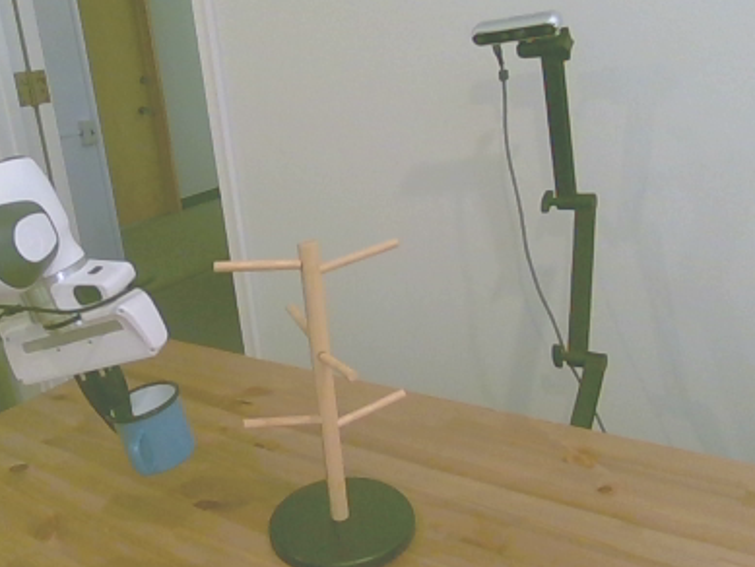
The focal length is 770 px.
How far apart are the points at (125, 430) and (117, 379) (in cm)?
6.3
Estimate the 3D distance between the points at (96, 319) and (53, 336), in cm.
6.6
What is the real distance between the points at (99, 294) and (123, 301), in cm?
2.6
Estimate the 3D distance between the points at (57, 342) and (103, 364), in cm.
6.0
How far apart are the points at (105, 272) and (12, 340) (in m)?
0.153
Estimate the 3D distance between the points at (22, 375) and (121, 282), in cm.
19.0
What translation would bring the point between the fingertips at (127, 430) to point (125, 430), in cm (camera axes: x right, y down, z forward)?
0.0, -0.3, -1.4
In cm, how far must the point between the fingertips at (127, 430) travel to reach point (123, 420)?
2.5
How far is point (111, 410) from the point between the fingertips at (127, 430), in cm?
3.4
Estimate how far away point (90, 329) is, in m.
0.856
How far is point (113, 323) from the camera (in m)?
0.844
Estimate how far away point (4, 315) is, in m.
0.895
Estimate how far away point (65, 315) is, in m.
0.844
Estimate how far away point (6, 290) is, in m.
0.738
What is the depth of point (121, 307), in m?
0.822
